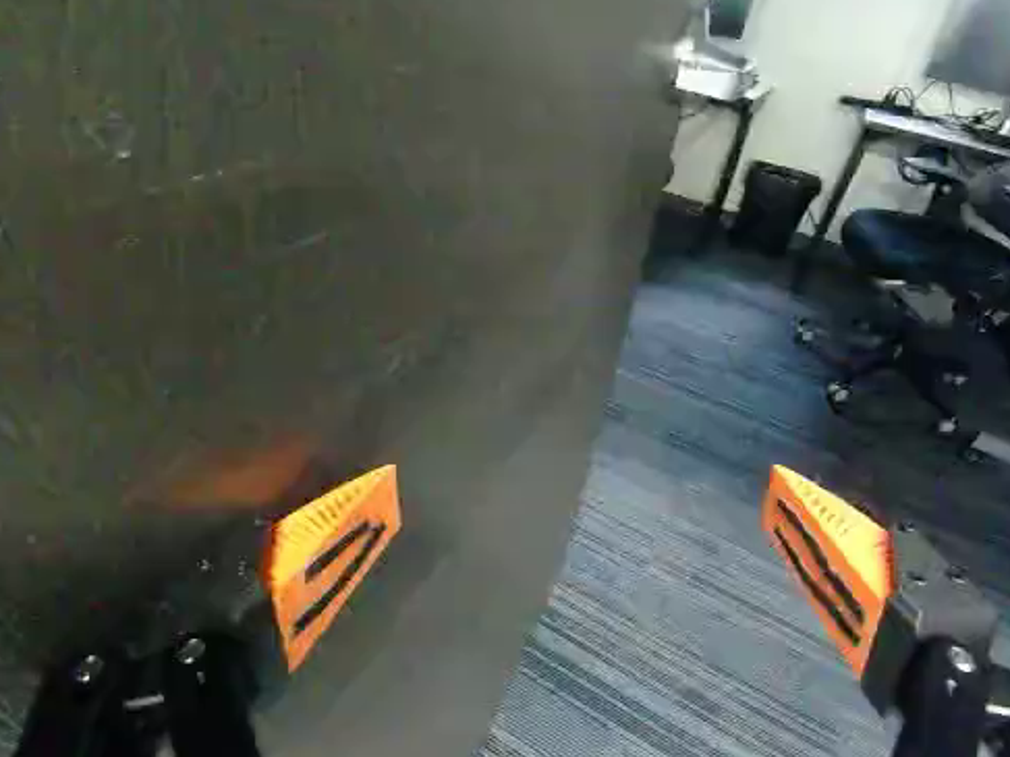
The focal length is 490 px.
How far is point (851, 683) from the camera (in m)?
0.984
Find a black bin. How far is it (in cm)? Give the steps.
Location: (776, 193)
Endpoints: (742, 198), (801, 218)
Apparent span = sqrt((801 - 742)^2 + (218 - 198)^2) = 62 px
Real span ≈ 31.6 cm
Distance from the camera = focal length * real span / apparent span = 490 * 31.6 / 62 = 249.7 cm
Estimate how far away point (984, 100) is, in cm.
211.4
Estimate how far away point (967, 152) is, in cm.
186.3
